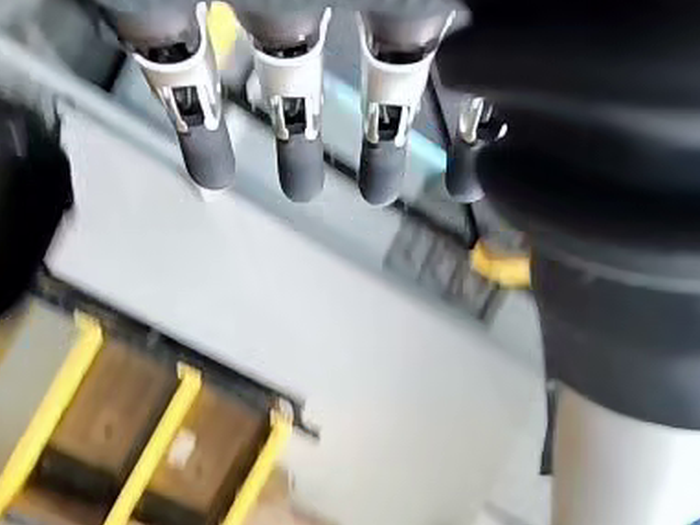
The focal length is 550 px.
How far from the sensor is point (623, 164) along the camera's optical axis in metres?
0.06

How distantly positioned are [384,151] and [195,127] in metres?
0.05

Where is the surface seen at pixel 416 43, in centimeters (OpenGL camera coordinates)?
(1.4, 4.5, -12.3)

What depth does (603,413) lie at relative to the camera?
0.08 m

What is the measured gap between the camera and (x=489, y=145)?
0.270 feet

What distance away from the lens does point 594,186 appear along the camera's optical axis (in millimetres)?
65

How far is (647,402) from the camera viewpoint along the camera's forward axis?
0.07 m

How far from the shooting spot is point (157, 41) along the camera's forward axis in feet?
0.41

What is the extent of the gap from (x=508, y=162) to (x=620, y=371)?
0.03 meters

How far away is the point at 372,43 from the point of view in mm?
127

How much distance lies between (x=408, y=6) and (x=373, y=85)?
5.4 centimetres

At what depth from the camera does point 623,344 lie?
7.3cm

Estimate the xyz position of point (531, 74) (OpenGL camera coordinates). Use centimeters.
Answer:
(2.0, 2.0, -6.3)

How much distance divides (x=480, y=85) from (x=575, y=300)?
3.1 cm

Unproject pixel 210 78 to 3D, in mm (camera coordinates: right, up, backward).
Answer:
(-35, 46, -151)

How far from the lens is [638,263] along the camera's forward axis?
63 millimetres
